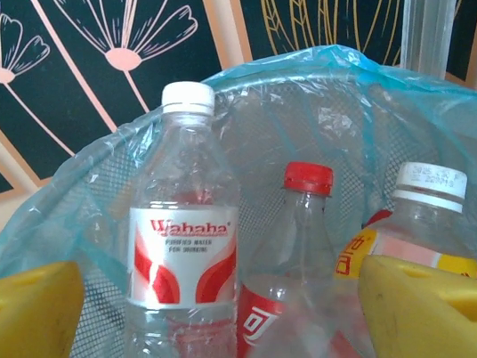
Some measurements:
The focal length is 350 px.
A stop to keep the red-capped bottle @ (293, 257) from being shoved away by the gripper should go on which side of the red-capped bottle @ (293, 257), left or right, in the camera's view?
Answer: Right.
Do you agree or disagree: the gripper isn't to the right of the red-capped bottle @ (293, 257) in the wrist camera image.
Answer: Agree.
